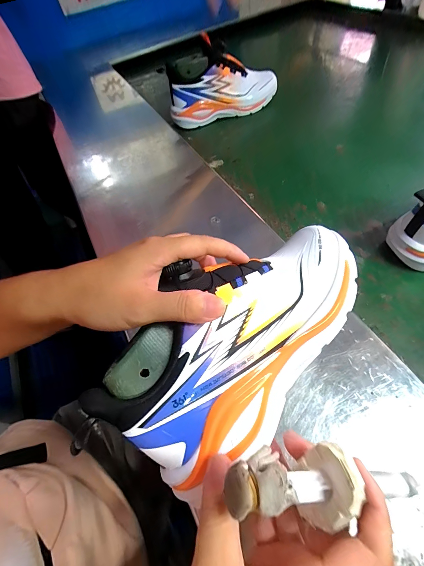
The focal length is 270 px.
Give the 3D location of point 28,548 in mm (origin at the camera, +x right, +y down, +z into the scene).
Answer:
(-140, 203, 211)

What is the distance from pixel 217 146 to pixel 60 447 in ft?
2.17

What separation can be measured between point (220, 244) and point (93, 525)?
307 mm

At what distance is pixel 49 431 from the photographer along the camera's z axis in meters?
0.37

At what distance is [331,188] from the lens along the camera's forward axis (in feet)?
1.50

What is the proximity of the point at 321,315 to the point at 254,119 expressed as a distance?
61.3 cm

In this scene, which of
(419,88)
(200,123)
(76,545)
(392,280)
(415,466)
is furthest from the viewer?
(419,88)

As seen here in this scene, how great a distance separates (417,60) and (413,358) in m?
0.85

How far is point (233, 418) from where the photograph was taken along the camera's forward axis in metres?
0.18

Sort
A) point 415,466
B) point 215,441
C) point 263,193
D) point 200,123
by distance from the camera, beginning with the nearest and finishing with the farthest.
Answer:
point 215,441 < point 415,466 < point 263,193 < point 200,123

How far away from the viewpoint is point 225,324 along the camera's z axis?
0.671 ft

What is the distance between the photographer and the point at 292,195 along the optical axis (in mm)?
457

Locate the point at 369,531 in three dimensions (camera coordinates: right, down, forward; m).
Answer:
(0.079, 0.124, 0.138)

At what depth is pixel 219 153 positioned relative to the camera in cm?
69.2

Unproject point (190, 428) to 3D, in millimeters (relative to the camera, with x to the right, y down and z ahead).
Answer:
(-14, 96, 182)

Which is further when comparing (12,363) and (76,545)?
(12,363)

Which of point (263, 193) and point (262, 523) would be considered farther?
point (263, 193)

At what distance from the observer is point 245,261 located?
0.798ft

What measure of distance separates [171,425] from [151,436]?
0.01 meters

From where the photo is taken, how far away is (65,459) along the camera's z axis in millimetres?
342

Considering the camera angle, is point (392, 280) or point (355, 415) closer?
point (355, 415)

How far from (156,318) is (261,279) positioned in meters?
0.10

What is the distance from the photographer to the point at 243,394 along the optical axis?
0.19 metres
